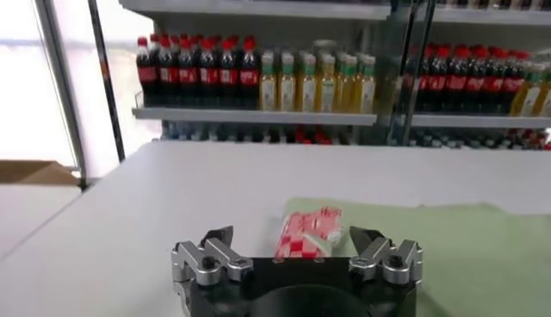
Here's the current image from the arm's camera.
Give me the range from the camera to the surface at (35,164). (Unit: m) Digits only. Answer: 1.812
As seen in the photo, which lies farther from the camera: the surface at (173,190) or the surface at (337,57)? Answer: surface at (337,57)
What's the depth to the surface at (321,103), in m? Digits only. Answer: 1.063
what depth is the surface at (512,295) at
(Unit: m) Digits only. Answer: 0.237
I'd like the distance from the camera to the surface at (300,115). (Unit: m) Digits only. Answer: 1.054
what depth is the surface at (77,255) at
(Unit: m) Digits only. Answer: 0.265
